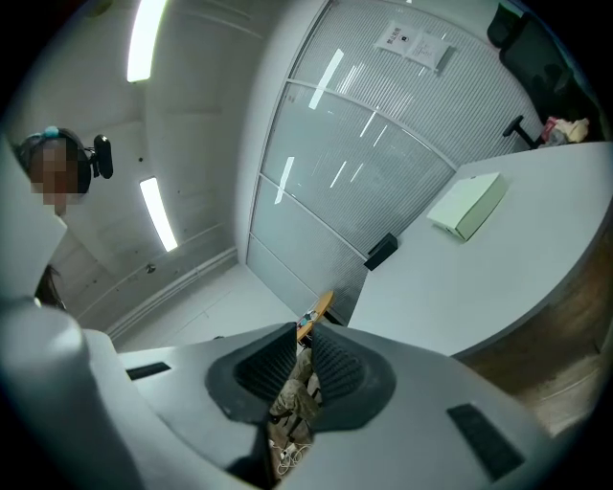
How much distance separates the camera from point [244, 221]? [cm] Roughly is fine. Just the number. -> 222
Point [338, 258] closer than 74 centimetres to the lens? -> Nope
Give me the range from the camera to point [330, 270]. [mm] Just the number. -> 1690
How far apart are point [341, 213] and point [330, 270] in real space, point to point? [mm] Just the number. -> 707
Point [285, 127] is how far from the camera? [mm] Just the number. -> 1145
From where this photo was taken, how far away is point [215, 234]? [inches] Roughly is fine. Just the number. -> 110
